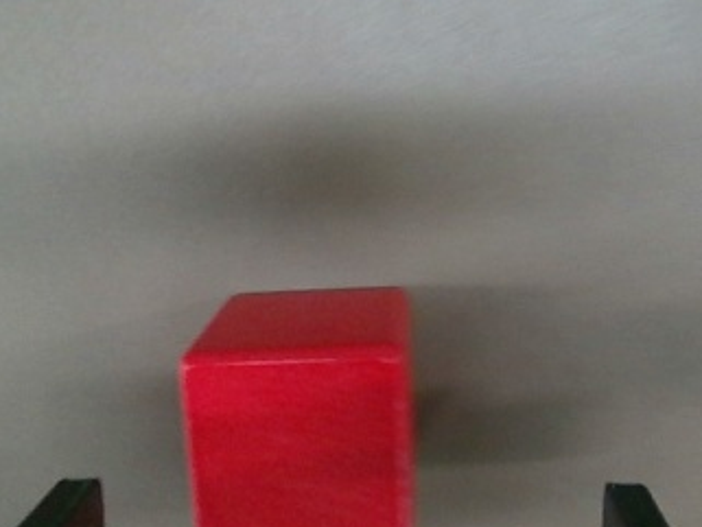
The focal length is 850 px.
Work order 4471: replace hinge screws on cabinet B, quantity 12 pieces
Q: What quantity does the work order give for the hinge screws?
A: The work order gives a quantity of 12 pieces.
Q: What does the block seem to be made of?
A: Probably painted wood
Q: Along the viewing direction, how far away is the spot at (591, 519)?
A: 25.4 cm
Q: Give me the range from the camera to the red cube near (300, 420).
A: 19.8 cm
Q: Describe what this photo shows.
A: A glossy red block with slightly rounded edges sits on a plain pale surface, with soft shadows around it. Two dark gripper tips poke in at the lower left and lower right corners.
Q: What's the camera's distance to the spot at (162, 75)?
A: 23.0 cm
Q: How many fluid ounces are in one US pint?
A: 16 fluid ounces
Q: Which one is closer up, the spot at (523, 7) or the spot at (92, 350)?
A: the spot at (523, 7)
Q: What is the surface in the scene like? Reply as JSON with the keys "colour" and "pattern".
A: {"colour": "light grey", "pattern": "plain"}
